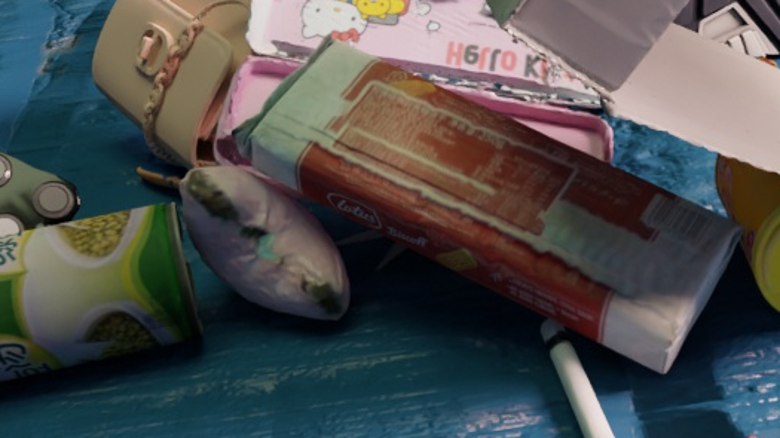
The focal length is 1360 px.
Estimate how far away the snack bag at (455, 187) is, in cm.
62.3
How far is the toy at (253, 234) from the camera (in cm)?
66.5
